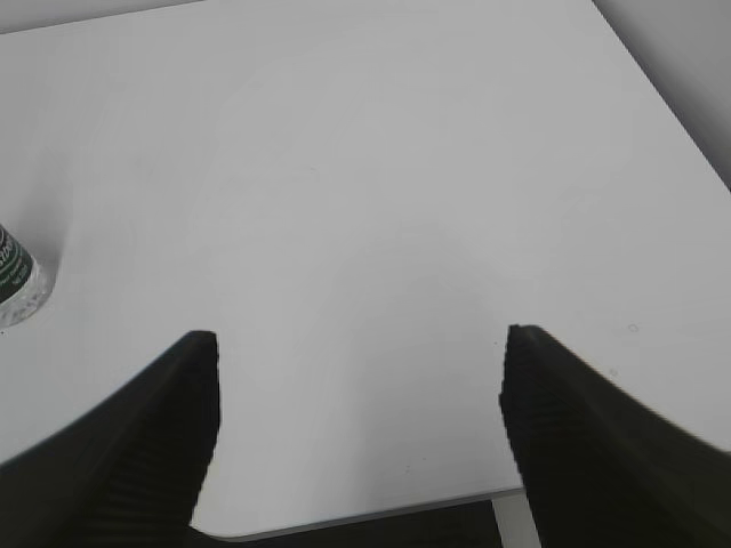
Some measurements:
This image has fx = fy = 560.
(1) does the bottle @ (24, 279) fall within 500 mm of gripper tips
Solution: Yes
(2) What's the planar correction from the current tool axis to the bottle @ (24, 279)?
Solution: Left: 231 mm; down: 106 mm
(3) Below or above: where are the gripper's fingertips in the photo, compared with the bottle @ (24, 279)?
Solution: Below
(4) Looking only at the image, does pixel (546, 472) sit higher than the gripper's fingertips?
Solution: No
